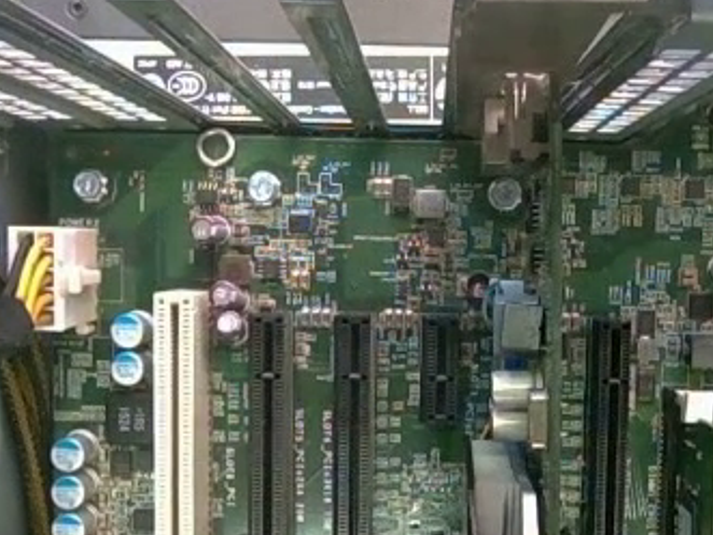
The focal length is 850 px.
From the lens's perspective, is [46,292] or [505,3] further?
[46,292]

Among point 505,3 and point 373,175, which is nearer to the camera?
point 505,3

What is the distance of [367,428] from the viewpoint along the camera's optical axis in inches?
8.22

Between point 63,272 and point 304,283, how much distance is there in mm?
54

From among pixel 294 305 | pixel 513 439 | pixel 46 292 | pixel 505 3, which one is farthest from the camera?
pixel 294 305

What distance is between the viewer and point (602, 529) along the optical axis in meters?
0.201

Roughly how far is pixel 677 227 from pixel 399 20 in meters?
0.117

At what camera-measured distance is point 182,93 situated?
0.173 metres

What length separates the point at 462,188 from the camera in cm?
20.6

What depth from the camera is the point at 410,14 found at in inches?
4.37

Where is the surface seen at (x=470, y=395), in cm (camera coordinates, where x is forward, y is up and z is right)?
(20.6, -3.2, 2.8)

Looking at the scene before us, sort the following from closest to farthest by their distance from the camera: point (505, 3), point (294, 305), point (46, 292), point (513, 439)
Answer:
point (505, 3) → point (513, 439) → point (46, 292) → point (294, 305)

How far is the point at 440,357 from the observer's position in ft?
0.673

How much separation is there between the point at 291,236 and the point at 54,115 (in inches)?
2.28

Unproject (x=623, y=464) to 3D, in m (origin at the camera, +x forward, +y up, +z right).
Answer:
(0.201, -0.049, 0.066)

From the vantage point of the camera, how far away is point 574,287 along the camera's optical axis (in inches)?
8.03

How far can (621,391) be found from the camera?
0.658 feet

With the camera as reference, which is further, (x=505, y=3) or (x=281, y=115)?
(x=281, y=115)

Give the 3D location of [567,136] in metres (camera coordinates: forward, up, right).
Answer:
(0.197, 0.031, 0.050)

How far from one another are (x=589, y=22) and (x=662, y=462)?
0.440 ft

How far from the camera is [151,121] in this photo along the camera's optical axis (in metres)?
0.201

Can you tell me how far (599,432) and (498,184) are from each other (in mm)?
66

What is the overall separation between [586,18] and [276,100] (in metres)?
0.087
